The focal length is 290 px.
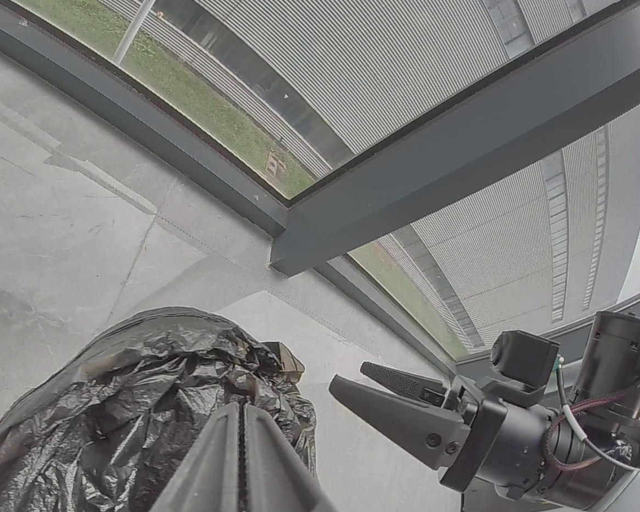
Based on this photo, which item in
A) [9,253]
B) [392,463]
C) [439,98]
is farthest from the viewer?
[392,463]

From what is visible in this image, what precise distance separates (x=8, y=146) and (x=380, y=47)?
1.888 feet

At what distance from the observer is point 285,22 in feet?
1.200

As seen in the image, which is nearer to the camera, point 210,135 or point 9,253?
point 9,253

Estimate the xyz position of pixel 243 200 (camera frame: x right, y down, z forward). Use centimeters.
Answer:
(-14.8, -11.1, 54.4)

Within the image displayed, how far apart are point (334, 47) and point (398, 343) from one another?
924mm

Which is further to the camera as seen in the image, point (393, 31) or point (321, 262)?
point (321, 262)

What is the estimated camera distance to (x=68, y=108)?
311 millimetres

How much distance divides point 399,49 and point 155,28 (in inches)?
15.75

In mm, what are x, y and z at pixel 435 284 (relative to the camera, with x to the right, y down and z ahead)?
(395, 93, 976)

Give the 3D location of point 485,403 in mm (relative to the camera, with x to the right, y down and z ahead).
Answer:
(90, 74, 135)

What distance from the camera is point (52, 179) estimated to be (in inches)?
10.54

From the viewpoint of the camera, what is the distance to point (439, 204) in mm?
458

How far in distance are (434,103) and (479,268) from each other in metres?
0.599

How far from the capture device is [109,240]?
321 millimetres

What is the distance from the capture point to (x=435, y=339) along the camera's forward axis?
126.6cm

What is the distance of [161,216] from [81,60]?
0.329 meters

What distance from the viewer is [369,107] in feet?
1.616

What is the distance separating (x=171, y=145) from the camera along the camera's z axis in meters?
0.433

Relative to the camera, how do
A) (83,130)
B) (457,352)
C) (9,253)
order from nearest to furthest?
(9,253)
(83,130)
(457,352)

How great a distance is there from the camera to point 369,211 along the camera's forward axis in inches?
19.07

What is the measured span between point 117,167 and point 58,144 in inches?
4.04

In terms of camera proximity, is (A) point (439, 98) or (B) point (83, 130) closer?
(B) point (83, 130)
